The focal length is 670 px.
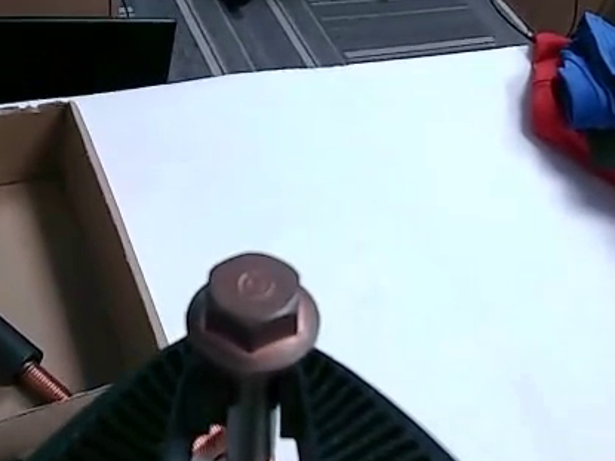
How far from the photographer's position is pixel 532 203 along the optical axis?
448mm

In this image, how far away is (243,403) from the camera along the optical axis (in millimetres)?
124

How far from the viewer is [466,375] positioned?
0.35 metres

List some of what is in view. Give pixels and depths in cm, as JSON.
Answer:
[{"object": "copper-coloured hex flange-head bolt", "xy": [251, 312], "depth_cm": 11.5}]

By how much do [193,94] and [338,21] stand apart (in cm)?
164.7

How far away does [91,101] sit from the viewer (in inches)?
16.80

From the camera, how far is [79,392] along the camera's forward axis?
0.31 meters

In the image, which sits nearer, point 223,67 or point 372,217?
point 372,217

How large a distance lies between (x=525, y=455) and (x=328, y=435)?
10.38 inches

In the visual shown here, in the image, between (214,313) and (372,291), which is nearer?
(214,313)

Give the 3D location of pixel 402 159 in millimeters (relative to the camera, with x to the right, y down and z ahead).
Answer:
(63, -48, 450)

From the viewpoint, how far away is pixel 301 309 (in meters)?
0.12

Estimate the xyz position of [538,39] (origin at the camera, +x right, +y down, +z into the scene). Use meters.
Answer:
(0.180, -0.149, 0.532)

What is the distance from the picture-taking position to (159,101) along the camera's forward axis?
0.44 metres

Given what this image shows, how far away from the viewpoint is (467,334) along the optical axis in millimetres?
371

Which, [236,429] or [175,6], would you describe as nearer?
[236,429]

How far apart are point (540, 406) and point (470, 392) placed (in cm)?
3.7

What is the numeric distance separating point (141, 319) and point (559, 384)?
0.729 ft
